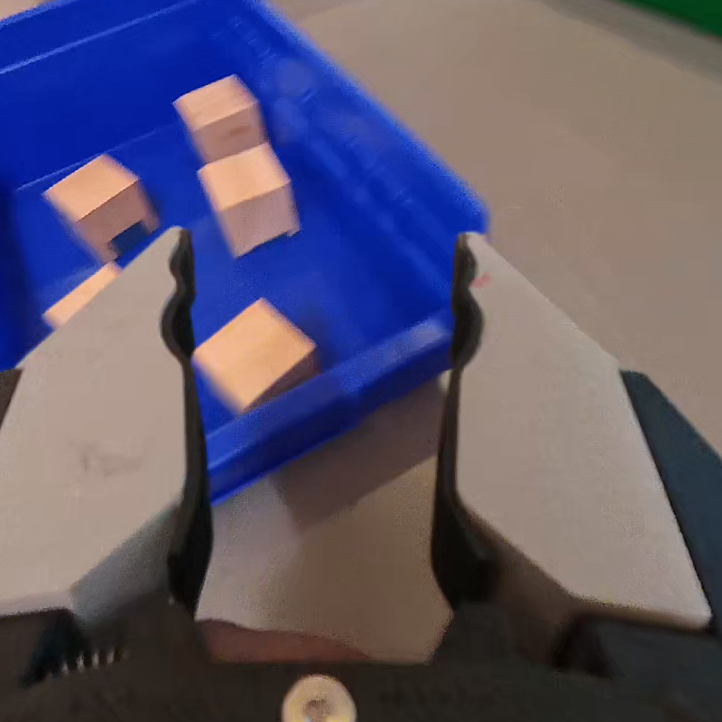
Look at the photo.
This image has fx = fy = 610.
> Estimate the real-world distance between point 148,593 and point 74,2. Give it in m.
Somewhere around 0.383 meters.
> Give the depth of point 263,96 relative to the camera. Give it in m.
It's about 0.365 meters away.
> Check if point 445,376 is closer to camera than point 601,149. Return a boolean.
true
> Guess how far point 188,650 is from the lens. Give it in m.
It's 0.060 meters away.
